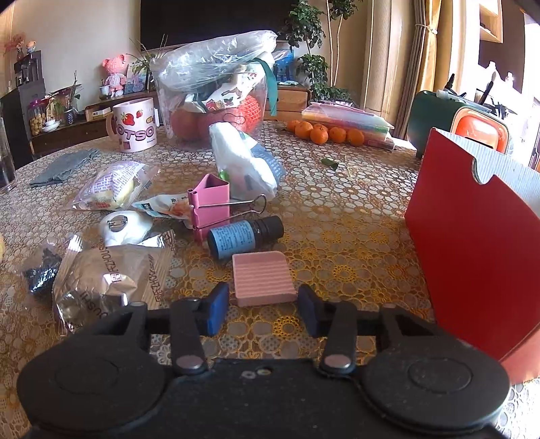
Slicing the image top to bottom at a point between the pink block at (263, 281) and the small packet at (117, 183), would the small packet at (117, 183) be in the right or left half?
Left

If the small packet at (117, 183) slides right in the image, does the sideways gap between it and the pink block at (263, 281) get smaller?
Yes

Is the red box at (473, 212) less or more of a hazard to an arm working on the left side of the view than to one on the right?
Less

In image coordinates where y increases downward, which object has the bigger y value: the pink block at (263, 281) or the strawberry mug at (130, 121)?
The pink block

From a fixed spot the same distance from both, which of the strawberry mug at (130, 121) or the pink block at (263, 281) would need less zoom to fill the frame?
The strawberry mug

